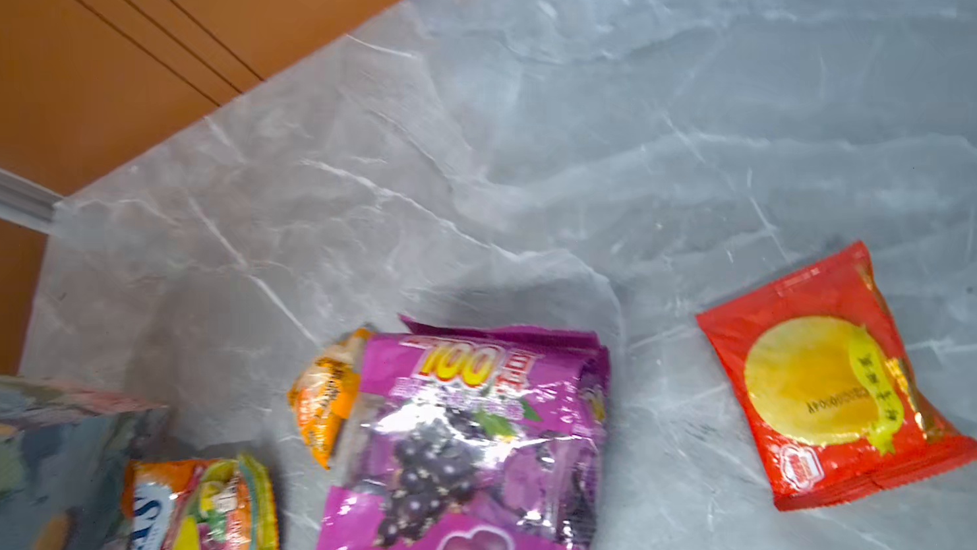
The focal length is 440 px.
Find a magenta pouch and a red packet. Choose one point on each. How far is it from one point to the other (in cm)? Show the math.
Magenta pouch: at (461, 502), depth: about 23.1 cm
Red packet: at (852, 436), depth: about 20.6 cm
Difference across the image: about 18.9 cm
Depth difference = 23.1 - 20.6 = 2.5 cm
Total distance = sqrt(difference across the image^2 + depth difference^2) = sqrt(18.9^2 + 2.5^2) = 19.1 cm
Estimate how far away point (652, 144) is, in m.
0.298
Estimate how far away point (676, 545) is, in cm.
23.7
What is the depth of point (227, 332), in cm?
41.8
